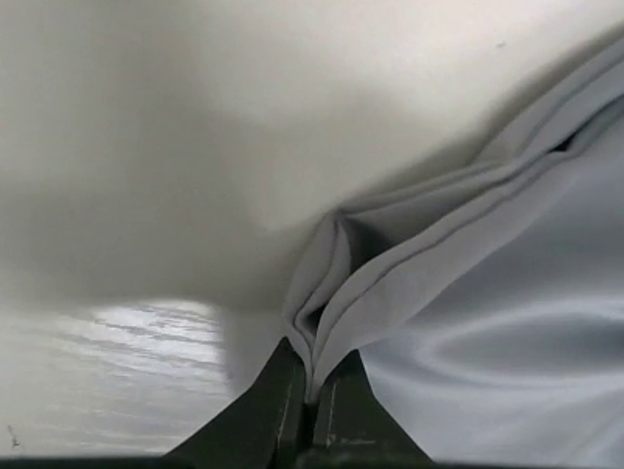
[request] How far away from the viewer does pixel [151, 269] sit (inches)? Roughly is fine.
[reply] 5 in.
[request] Along the viewing direction, how far away is pixel [232, 145] (inches)? Roughly is fine.
[reply] 5 in.
[request] Find the depth of pixel [466, 83]. (Unit: inches) Roughly is fine.
[reply] 6 in.
[request] camera to pixel [36, 120] distance pls
(Unit: inches) Roughly is fine.
[reply] 4 in.
[request] How far away does pixel [318, 378] sit from the point where this was shot (inches)? Roughly is fine.
[reply] 4 in.
[request] Is it pixel [558, 305] or pixel [367, 36] that's closer to the camera?
[reply] Pixel [367, 36].
[request] If you measured straight from pixel [558, 305] to pixel [151, 269] with a ruler, what would you get (inches)? Roughly is fine.
[reply] 5 in.
[request] How far do you reckon pixel [232, 145] is from pixel [318, 378] (inches)? Roughly is fine.
[reply] 2 in.
